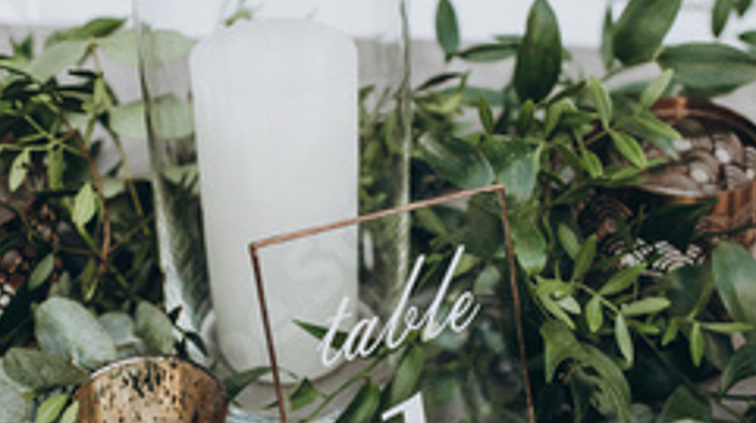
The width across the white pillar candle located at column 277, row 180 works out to 6.3cm.
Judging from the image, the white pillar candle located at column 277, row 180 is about 14.4cm long.
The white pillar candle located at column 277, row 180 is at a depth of 72.3cm.
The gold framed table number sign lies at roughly 69.9cm from the camera.
